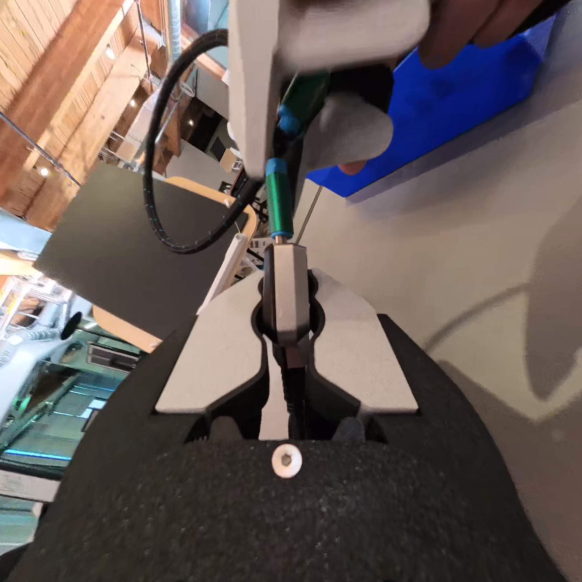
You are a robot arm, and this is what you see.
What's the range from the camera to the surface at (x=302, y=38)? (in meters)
0.074 m
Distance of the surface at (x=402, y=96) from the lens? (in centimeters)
24.2 cm
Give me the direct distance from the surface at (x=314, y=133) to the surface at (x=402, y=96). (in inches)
7.4 in
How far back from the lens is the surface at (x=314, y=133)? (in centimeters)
12.6 cm
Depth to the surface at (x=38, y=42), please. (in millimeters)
2912 mm
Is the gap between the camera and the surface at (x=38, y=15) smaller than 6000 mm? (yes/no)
Yes
